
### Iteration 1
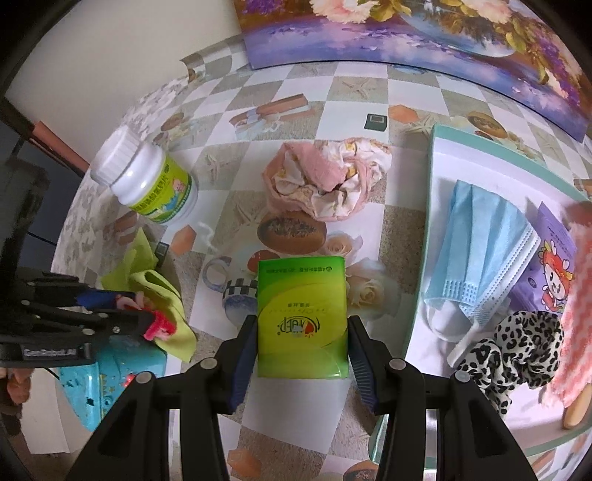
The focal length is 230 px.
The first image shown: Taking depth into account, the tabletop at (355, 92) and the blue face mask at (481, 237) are 8 inches apart.

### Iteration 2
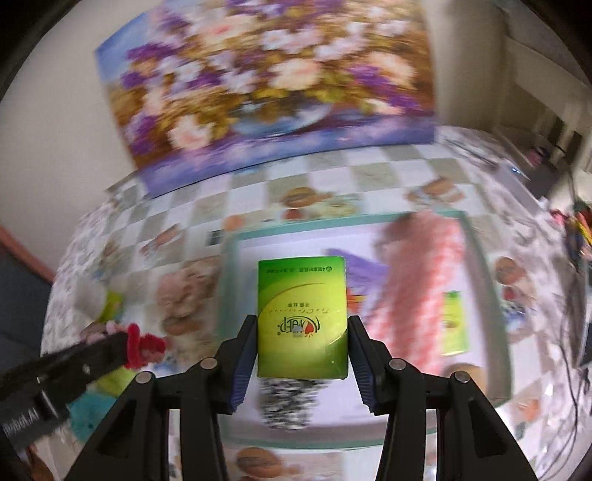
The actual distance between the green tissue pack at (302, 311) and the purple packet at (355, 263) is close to 5 inches.
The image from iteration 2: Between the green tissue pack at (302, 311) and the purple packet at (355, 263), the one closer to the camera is the green tissue pack.
